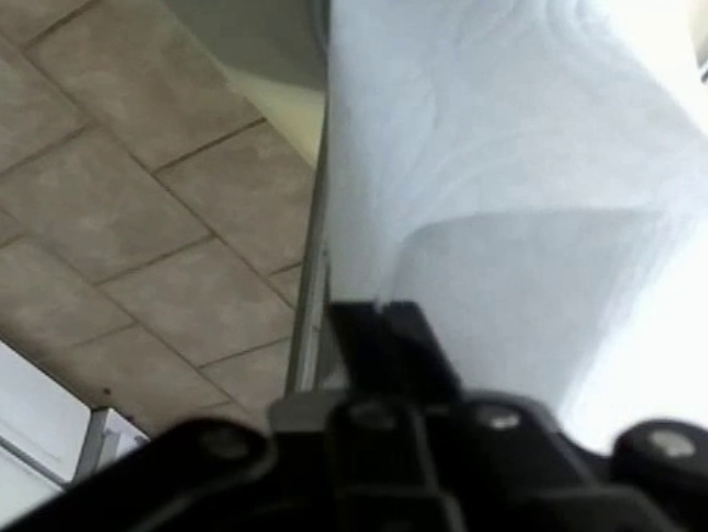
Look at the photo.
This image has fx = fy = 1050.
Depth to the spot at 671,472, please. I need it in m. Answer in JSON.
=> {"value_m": 0.12}
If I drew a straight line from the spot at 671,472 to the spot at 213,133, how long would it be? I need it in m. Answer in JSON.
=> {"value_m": 1.58}
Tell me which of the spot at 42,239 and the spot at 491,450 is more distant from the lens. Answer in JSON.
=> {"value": "spot at 42,239"}
